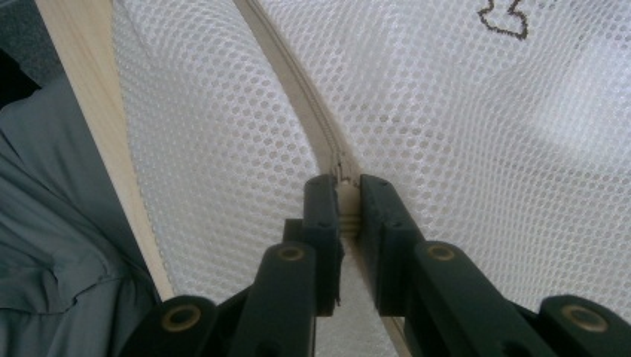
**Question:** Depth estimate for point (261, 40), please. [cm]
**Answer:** It's about 12.7 cm away.

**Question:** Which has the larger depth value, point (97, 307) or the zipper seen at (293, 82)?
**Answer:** Point (97, 307) is further away.

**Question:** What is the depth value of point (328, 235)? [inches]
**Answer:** Somewhere near 2.9 in.

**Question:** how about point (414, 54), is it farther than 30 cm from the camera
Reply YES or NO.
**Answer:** NO

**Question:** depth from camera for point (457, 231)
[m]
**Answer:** It's about 0.112 m away.

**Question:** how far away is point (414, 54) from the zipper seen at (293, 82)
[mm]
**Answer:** It's about 52 mm.

